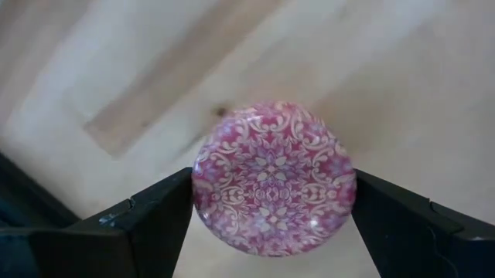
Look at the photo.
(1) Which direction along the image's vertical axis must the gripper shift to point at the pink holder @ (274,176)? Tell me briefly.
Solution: Up, in the image.
